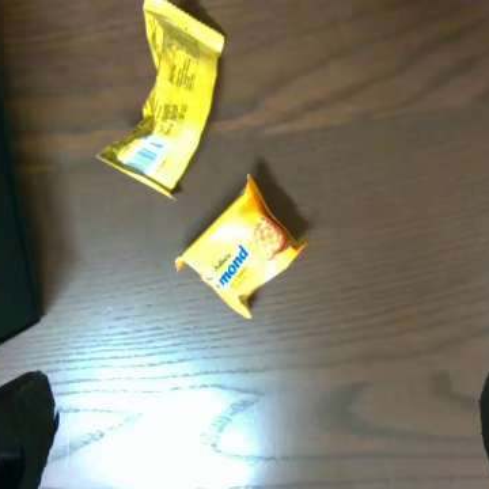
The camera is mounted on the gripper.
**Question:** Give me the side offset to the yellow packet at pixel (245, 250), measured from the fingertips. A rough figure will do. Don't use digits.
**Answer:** Left one centimetre.

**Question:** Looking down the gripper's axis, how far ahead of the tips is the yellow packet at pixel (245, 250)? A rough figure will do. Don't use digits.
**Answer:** Eighteen centimetres.

